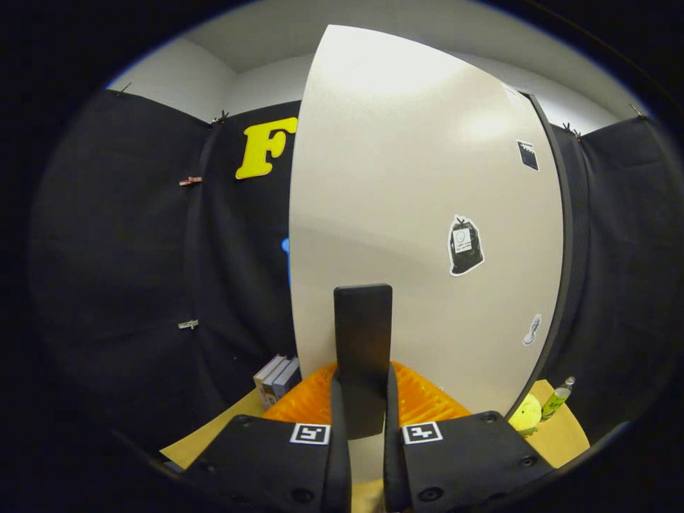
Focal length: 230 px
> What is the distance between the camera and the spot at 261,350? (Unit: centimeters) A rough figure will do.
86 cm
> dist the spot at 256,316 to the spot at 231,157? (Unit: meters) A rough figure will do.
0.76 m
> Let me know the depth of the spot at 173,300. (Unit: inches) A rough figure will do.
30 in
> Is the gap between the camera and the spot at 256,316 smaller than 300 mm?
no
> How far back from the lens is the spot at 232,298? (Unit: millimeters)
860 mm
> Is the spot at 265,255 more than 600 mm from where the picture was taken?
yes
